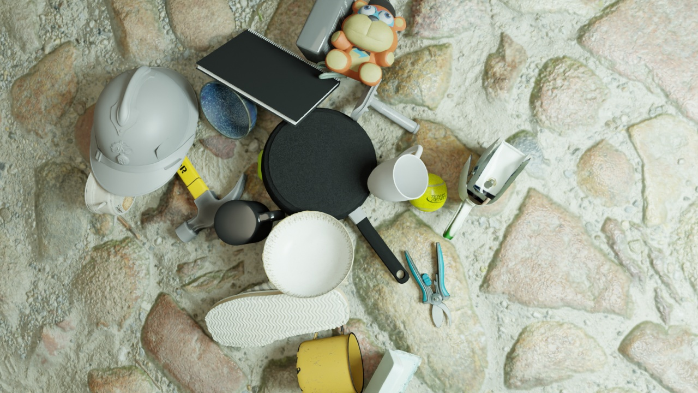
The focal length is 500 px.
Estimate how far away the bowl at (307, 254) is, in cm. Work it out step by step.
Opposite edges: (262, 255), (353, 255)
Real size ≈ 15.0 cm
Apparent size = 353 - 262 = 91 px
Distance = focal length * real size / apparent size = 500 * 15.0 / 91 = 82.4 cm
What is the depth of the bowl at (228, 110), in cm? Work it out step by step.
Opposite edges: (199, 93), (252, 128)
Real size ≈ 11.5 cm
Apparent size = sqrt((252 - 199)^2 + (128 - 93)^2) = 64 px
Distance = focal length * real size / apparent size = 500 * 11.5 / 64 = 89.8 cm
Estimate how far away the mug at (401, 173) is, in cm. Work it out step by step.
Opposite edges: (367, 179), (428, 179)
Real size ≈ 10.0 cm
Apparent size = 428 - 367 = 61 px
Distance = focal length * real size / apparent size = 500 * 10.0 / 61 = 82.0 cm
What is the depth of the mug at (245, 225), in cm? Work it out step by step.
Opposite edges: (216, 212), (285, 217)
Real size ≈ 12.2 cm
Apparent size = sqrt((285 - 216)^2 + (217 - 212)^2) = 69 px
Distance = focal length * real size / apparent size = 500 * 12.2 / 69 = 88.4 cm
